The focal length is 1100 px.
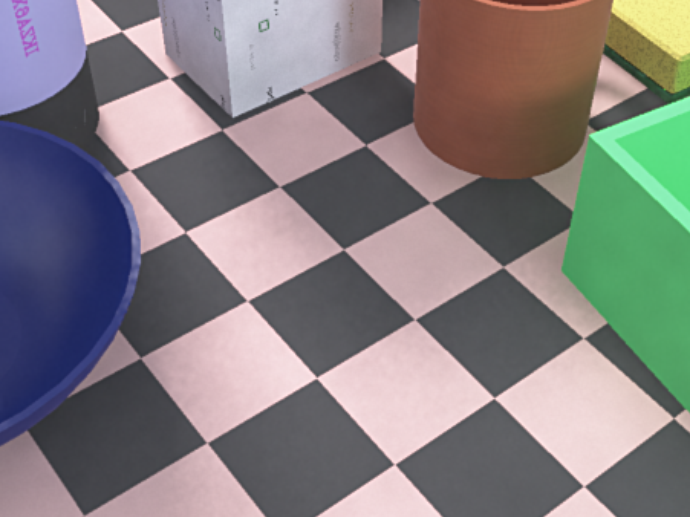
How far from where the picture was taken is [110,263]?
17.59 inches

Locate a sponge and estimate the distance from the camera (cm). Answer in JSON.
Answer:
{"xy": [673, 28], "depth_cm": 55.7}

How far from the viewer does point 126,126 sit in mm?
547

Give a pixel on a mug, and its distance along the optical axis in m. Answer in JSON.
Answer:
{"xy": [504, 57], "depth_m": 0.471}

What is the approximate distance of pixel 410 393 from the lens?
17.20 inches

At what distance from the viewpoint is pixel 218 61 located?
535 mm

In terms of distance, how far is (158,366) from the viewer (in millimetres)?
447

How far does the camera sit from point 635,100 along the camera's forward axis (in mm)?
564
